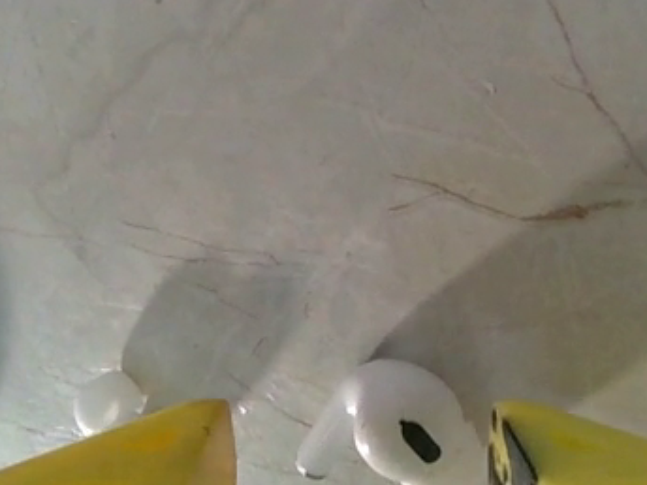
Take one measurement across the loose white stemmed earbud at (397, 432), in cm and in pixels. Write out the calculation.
Real size ≈ 1.6 cm
Endpoints: (387, 475), (413, 368)
Size in pixels = √((413 − 387)² + (475 − 368)²) = 110 px
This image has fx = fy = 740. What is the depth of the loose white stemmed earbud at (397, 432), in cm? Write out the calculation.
Distance = focal length × real size ÷ size in pixels = 740 × 1.6 ÷ 110 = 10.8 cm
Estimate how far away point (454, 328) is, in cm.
10.5
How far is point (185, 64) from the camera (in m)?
0.111
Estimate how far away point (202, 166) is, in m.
0.116
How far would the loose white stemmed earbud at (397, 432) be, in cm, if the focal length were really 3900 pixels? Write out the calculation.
Distance = focal length × real size ÷ size in pixels = 3900 × 1.6 ÷ 110 = 56.7 cm
